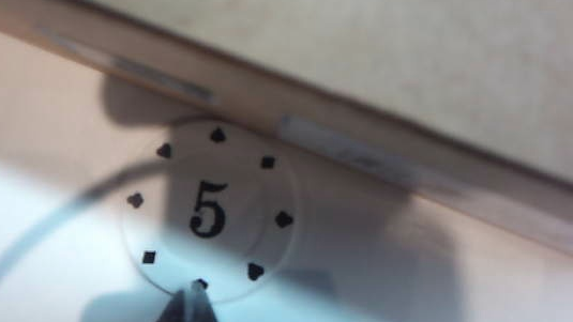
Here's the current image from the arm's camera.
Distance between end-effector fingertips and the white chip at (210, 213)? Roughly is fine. About 17 millimeters from the white chip at (210, 213).
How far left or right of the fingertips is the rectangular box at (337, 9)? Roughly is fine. Something like 18 millimeters to the right.
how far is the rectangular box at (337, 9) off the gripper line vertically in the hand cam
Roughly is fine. That's 67 millimeters up, gripper frame.
